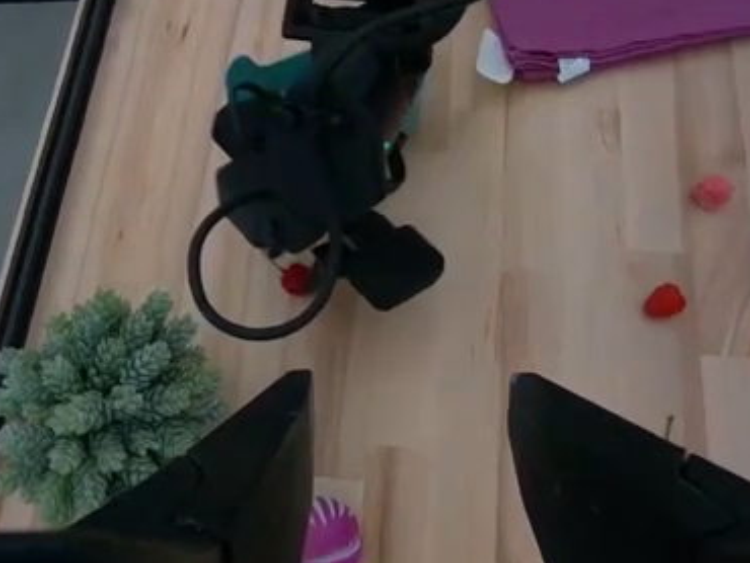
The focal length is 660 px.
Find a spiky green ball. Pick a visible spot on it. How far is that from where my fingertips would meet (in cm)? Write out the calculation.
Where the fingertips would meet: at (411, 408), depth: about 11.0 cm
Spiky green ball: at (106, 401), depth: about 37.3 cm
Forward = object depth - fingertip depth = 37.3 - 11.0 = 26.3 cm
Right of the fingertips: about -14.9 cm
Down from the fingertips: about 4.3 cm
Total distance = sqrt(forward^2 + right^2 + down^2) = sqrt(26.3^2 + (-14.9)^2 + 4.3^2) = 30.5 cm
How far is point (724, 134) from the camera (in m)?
0.517
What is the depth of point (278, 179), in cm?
33.3
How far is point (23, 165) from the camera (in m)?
1.633
